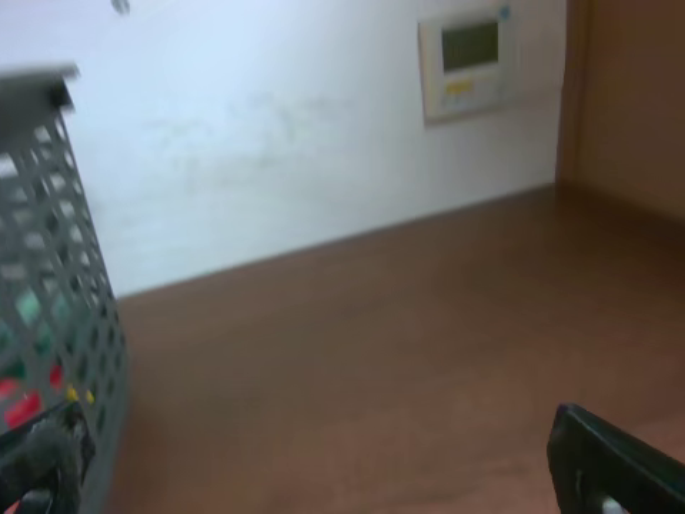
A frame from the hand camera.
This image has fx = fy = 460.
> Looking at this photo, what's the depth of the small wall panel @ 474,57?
about 60.8 centimeters
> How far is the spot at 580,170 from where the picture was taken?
about 70.0 centimeters
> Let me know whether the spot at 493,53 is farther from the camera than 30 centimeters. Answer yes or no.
yes
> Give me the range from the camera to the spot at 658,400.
about 34.1 centimeters
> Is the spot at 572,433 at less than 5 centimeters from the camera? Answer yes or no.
no
